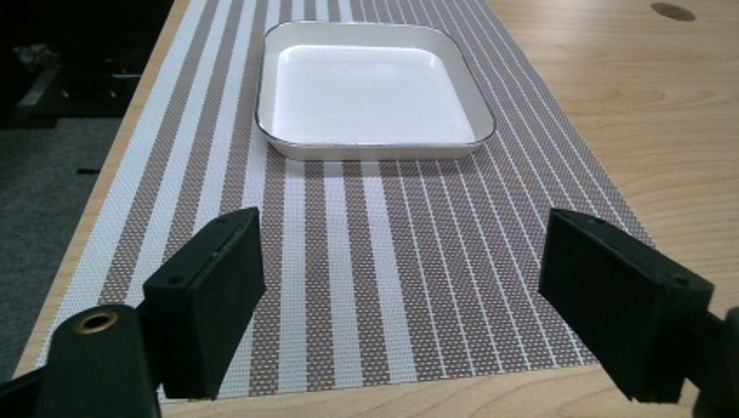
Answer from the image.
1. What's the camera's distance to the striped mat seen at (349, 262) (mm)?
188 millimeters
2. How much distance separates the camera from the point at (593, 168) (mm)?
250 millimeters
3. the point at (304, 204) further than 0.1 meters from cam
yep
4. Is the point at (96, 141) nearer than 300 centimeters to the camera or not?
yep
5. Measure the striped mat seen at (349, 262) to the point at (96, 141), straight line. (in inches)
47.4 inches
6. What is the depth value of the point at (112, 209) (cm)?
19.4 centimeters
